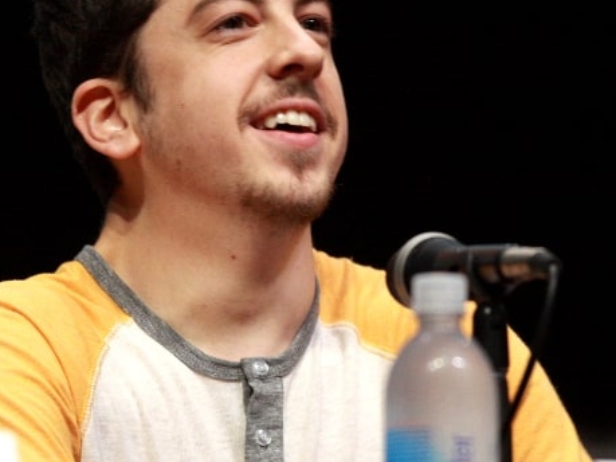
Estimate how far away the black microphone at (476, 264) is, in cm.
452.9
